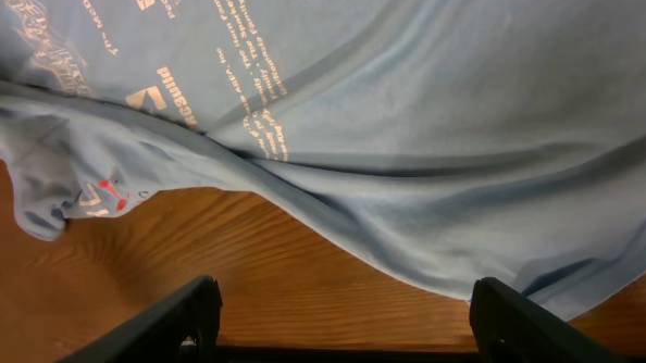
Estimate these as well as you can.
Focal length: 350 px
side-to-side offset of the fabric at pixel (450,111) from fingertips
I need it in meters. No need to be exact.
Right 0.06m

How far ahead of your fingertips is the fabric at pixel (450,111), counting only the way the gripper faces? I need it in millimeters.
124mm

